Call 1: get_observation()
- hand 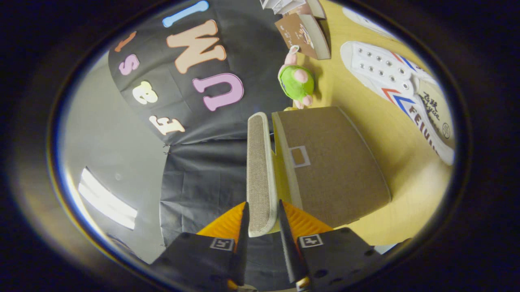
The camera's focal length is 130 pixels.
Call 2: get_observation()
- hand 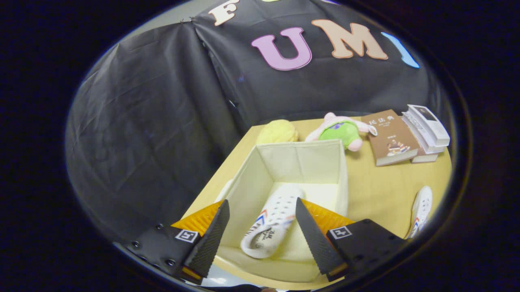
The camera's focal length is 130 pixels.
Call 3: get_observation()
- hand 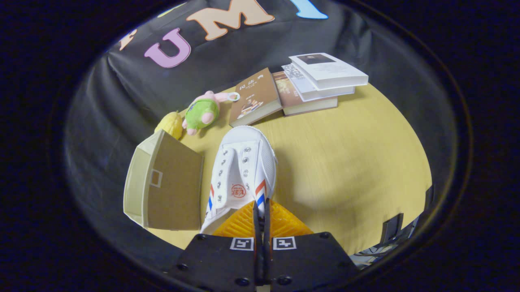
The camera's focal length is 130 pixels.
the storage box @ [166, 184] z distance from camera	0.235 m
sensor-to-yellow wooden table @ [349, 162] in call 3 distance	0.241 m
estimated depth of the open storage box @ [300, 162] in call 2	0.290 m
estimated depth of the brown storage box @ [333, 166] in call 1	0.181 m
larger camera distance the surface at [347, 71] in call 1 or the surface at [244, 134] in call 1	the surface at [244, 134] in call 1
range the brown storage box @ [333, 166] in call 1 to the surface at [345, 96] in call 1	0.195 m
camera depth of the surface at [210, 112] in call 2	0.731 m
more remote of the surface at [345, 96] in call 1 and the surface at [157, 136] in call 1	the surface at [157, 136] in call 1
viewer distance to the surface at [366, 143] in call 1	0.202 m
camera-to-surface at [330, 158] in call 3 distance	0.263 m
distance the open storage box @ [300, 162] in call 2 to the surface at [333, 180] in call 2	0.108 m
